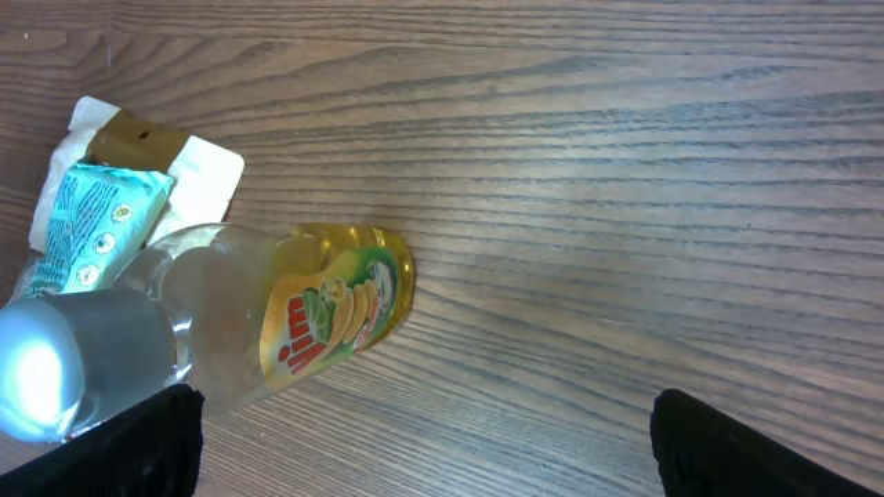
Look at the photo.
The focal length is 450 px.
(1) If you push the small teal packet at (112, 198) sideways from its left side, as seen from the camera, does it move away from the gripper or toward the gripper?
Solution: Toward the gripper.
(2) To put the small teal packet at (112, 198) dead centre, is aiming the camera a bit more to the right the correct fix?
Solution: No.
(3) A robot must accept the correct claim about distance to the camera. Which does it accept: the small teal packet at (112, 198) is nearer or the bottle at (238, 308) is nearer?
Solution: The bottle is nearer.
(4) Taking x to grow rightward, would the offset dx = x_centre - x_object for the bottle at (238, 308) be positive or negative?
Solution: Positive.
